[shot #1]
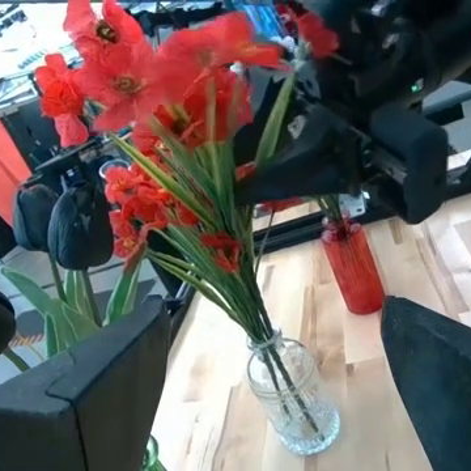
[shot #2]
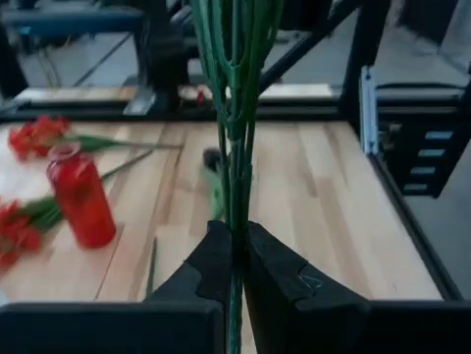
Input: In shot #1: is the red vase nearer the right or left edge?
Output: Right
